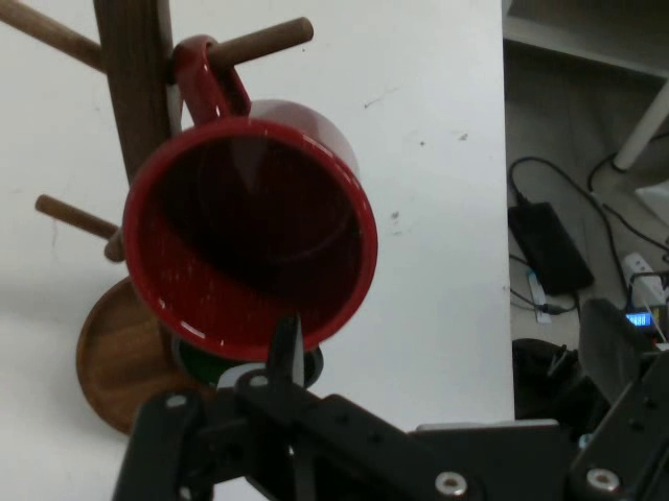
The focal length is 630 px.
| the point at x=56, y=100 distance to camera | 57 cm |
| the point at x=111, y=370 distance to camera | 43 cm |
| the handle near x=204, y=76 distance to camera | 24 cm |
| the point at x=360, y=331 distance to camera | 49 cm |
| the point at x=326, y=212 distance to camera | 32 cm |
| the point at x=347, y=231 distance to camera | 31 cm |
